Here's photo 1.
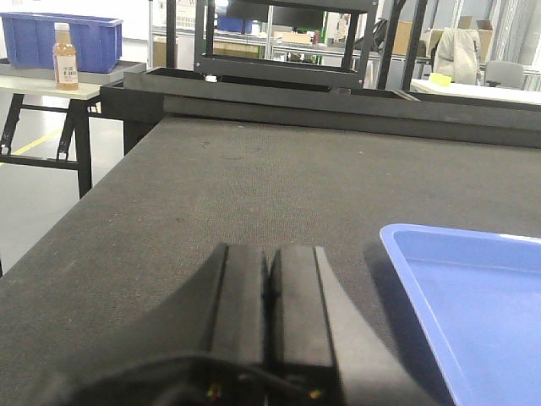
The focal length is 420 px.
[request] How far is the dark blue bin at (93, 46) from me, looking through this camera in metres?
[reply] Roughly 1.282 m
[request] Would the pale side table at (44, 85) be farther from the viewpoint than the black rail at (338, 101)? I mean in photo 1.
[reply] Yes
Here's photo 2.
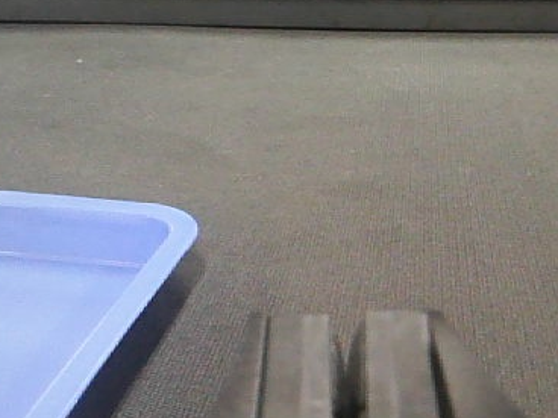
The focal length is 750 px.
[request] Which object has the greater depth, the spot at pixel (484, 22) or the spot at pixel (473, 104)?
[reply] The spot at pixel (484, 22)
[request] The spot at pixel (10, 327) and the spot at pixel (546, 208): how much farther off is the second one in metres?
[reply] Roughly 0.092 m
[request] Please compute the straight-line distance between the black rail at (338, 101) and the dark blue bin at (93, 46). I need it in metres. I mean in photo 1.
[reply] Roughly 0.797 m
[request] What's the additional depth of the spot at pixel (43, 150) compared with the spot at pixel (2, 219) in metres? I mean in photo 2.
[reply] Roughly 0.170 m
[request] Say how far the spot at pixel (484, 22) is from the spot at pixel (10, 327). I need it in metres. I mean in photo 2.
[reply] Roughly 0.676 m
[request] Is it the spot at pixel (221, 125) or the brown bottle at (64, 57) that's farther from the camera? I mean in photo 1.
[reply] The brown bottle at (64, 57)
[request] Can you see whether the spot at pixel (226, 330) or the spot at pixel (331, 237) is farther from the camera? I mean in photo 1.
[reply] The spot at pixel (331, 237)
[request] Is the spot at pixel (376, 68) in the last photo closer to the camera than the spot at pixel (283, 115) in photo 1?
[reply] Yes
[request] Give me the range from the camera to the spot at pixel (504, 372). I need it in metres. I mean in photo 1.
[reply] Roughly 0.300 m
